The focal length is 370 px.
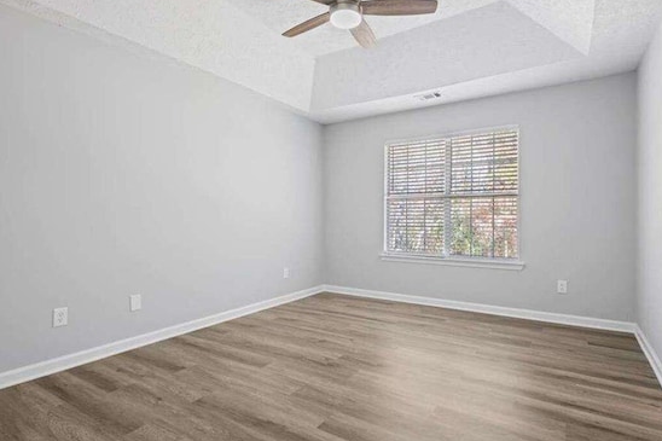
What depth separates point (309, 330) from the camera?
11.8 feet

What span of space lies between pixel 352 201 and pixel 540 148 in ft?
8.01

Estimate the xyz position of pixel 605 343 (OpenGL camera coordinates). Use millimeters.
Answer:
(2370, -1062, -3040)

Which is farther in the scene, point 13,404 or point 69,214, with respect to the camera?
point 69,214

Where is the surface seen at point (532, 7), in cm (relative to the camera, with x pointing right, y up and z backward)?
(159, 167, -286)

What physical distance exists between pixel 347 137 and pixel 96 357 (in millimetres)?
3865

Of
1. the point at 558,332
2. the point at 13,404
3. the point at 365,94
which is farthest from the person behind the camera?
the point at 365,94

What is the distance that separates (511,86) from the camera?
380 centimetres

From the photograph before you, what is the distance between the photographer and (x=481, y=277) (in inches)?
165

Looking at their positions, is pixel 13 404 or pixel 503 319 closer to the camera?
pixel 13 404

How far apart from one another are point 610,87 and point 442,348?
9.85ft

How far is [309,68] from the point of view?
4.31 m

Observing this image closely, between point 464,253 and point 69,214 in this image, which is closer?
point 69,214

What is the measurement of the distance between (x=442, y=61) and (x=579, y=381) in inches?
117

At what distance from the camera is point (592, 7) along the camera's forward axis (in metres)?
2.52

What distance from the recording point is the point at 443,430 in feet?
6.01

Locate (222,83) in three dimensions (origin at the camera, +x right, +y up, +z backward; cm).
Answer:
(-113, 143, -396)

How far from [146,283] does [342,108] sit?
2937mm

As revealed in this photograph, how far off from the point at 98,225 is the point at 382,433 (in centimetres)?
262

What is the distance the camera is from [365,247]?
5.11 meters

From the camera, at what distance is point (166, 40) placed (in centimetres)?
315

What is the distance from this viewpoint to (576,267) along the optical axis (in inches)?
143

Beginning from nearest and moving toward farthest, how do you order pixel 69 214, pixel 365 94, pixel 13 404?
pixel 13 404 < pixel 69 214 < pixel 365 94
